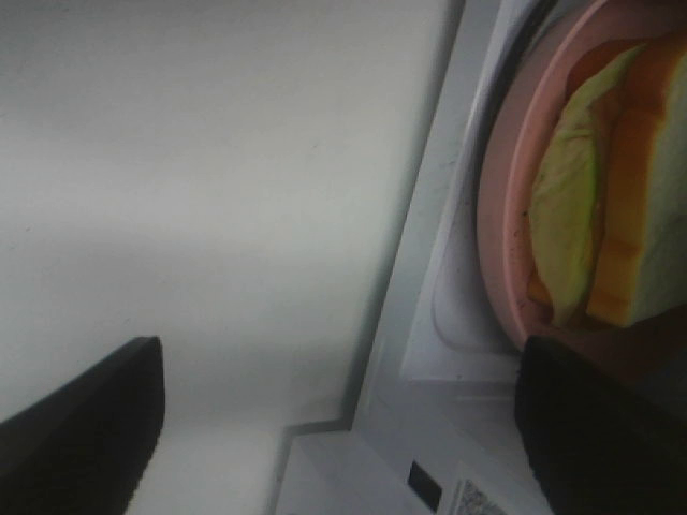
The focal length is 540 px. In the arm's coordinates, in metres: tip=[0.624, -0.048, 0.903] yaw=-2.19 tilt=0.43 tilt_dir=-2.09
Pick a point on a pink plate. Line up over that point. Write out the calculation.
Pink plate: at (532, 104)
Spot straight below the gripper: (199, 207)
Offset right in the picture ≈ 0.122 m
Offset up in the picture ≈ 0.050 m
Picture right, in the arm's axes = (cos(yaw), sin(yaw)) = (cos(-2.19), sin(-2.19)) = (-0.580, -0.814)
Picture up, in the arm's axes = (-sin(yaw), cos(yaw)) = (0.814, -0.580)
Move = offset right × picture right + offset up × picture up = 0.122 × (-0.580, -0.814) + 0.050 × (0.814, -0.580) = (-0.030, -0.128) m
New position = tip + move = (0.624, -0.048) + (-0.030, -0.128) = (0.594, -0.176) m
Length of the move = √((-0.030)² + (-0.128)²) = 0.131 m
Lined up already (within 0.02 m)? 0.131 ≥ 0.02, so no
